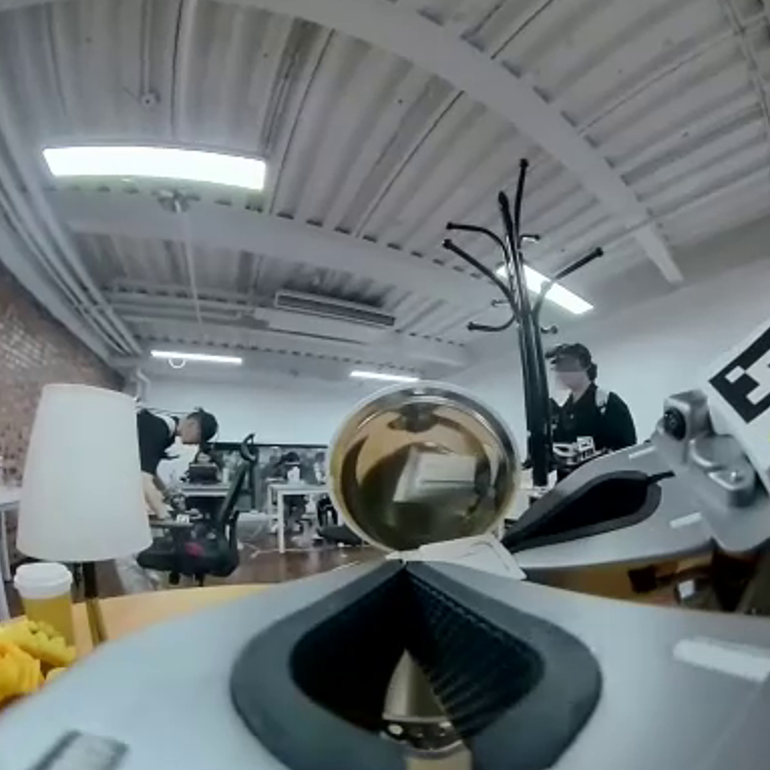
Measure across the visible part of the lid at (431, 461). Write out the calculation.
True size ≈ 12.3 cm
Endpoints: (329, 483), (514, 444)
Apparent size = √((514 − 329)² + (483 − 444)²) = 189 px
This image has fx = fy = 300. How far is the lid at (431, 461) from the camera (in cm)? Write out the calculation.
Depth = focal length × true size ÷ apparent size = 300 × 12.3 ÷ 189 = 19.5 cm
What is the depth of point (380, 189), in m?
1.903
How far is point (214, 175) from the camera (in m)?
1.099
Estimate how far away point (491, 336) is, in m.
4.279
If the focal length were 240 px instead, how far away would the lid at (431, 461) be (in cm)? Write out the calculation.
Depth = focal length × true size ÷ apparent size = 240 × 12.3 ÷ 189 = 15.6 cm
